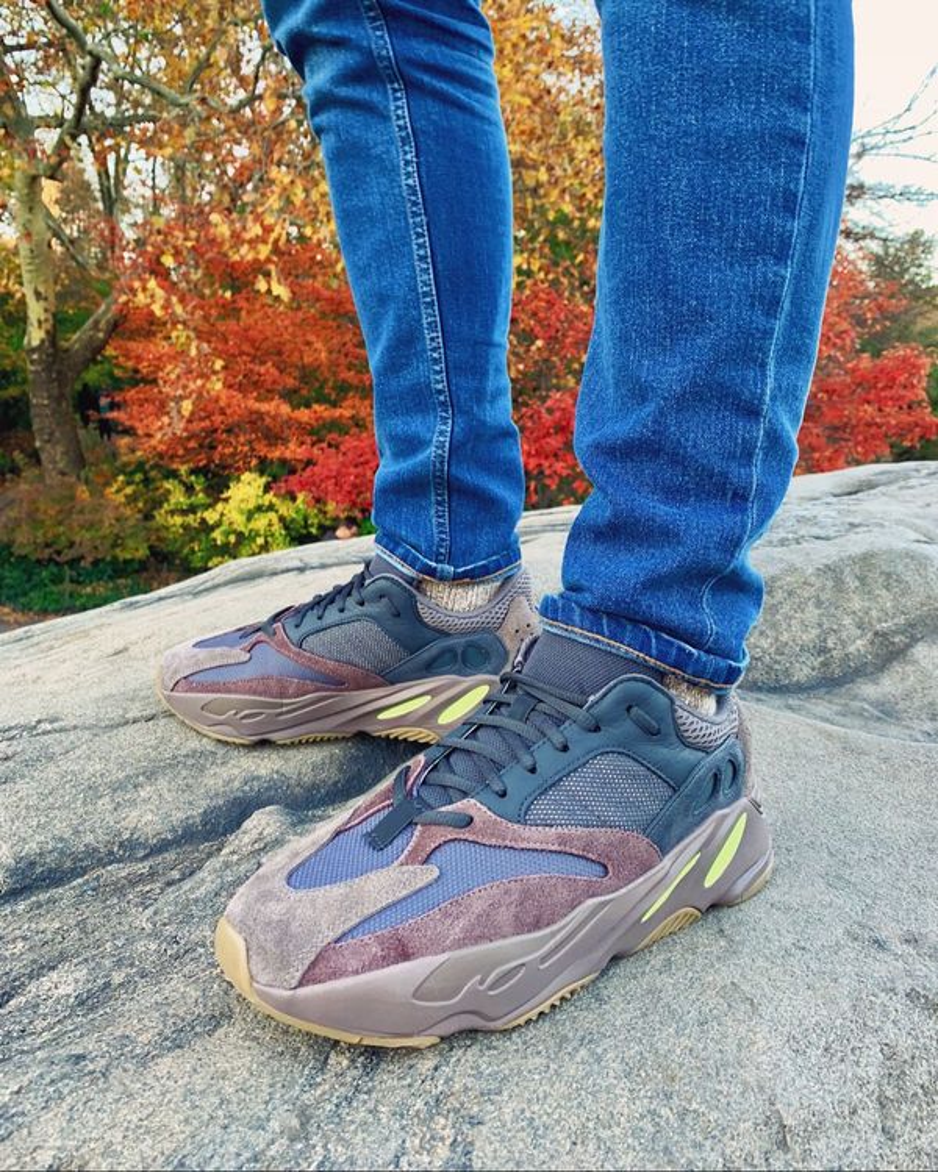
The picture puts the sneaker at (507, 860) at a depth of 57 centimeters.
The estimated depth of the suede overlay at (494, 897) from the camera is 56 centimeters.
